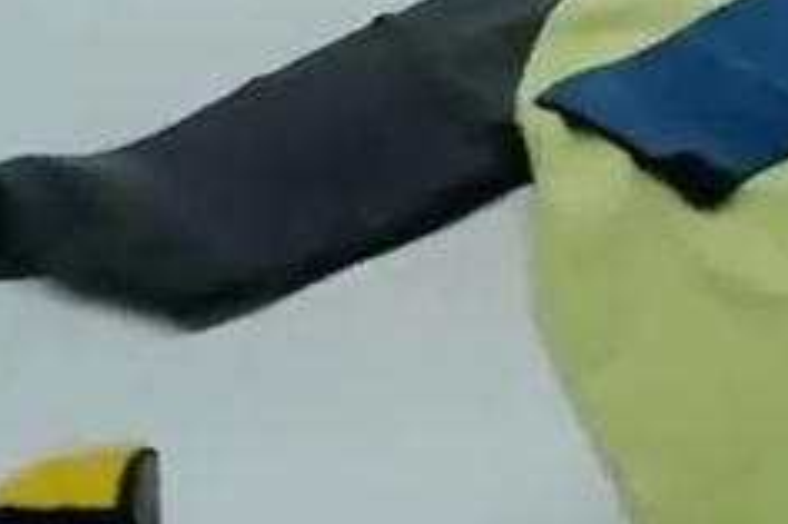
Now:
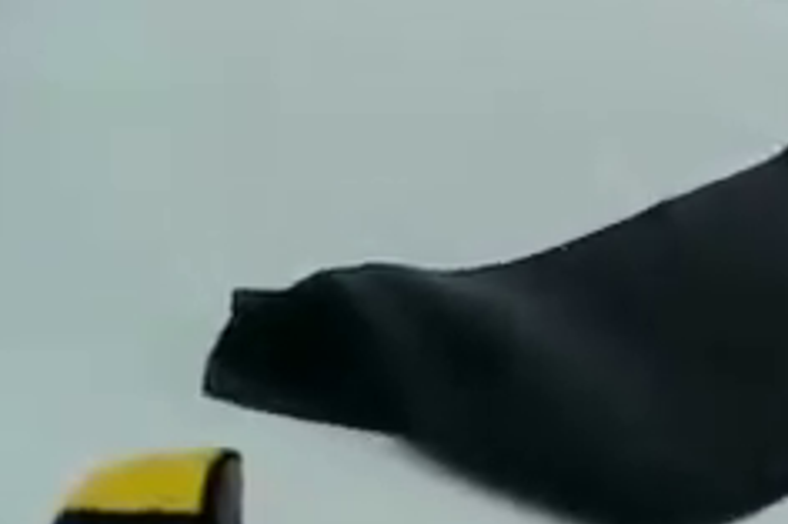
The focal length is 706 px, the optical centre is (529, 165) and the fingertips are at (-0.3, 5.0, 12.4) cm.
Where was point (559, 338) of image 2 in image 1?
[158, 188]
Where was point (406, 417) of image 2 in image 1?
[44, 262]
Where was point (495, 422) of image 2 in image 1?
[105, 254]
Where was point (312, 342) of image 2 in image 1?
out of view
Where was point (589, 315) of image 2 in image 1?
[183, 168]
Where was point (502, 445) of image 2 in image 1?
[108, 270]
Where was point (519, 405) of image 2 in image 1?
[122, 239]
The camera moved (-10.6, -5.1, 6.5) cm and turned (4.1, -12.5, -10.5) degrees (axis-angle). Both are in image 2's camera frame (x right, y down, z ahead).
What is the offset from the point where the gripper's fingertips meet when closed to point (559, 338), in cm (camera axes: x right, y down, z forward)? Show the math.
Same point in image 1: (158, 188)
Lens distortion: too large to triangulate
Depth by eye ≈ 21.8 cm
Right of the camera ≈ 0.9 cm
Down from the camera ≈ 5.5 cm
Offset = (right, down, depth) − fingertips = (0.9, 5.5, 21.8) − (-0.3, 5.0, 12.4) = (1.2, 0.5, 9.4) cm
Would closing now pinch that exact spot? no
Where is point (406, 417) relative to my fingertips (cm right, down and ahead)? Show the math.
Same point in image 1: (44, 262)
Lens distortion: too large to triangulate
Depth by eye ≈ 20.0 cm
Right of the camera ≈ -3.7 cm
Down from the camera ≈ 7.6 cm
Offset = (right, down, depth) − fingertips = (-3.7, 7.6, 20.0) − (-0.3, 5.0, 12.4) = (-3.4, 2.6, 7.6) cm
Would closing now pinch that exact spot? no
